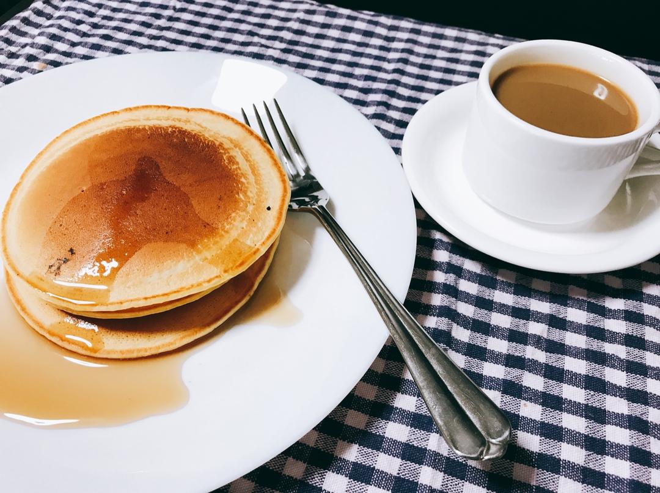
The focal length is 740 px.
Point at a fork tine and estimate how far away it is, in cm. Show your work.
Pixel: (282, 144)
Opposite edges: (263, 101), (297, 177)
Size in pixels = √((297 − 263)² + (177 − 101)²) = 83 px
Real size ≈ 4.0 cm
Distance from the camera = focal length × real size ÷ size in pixels = 740 × 4.0 ÷ 83 = 35.7 cm
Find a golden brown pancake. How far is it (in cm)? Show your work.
Pixel: (140, 327)
Opposite edges: (35, 329), (253, 292)
Size in pixels = √((253 − 35)² + (329 − 292)²) = 221 px
Real size ≈ 9.3 cm
Distance from the camera = focal length × real size ÷ size in pixels = 740 × 9.3 ÷ 221 = 31.1 cm
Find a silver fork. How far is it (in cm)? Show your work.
Pixel: (410, 338)
Opposite edges: (254, 105), (494, 457)
Size in pixels = √((494 − 254)² + (457 − 105)²) = 426 px
Real size ≈ 15.9 cm
Distance from the camera = focal length × real size ÷ size in pixels = 740 × 15.9 ÷ 426 = 27.6 cm
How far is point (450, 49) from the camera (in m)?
0.479
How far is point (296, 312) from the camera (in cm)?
31.0
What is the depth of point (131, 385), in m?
0.295
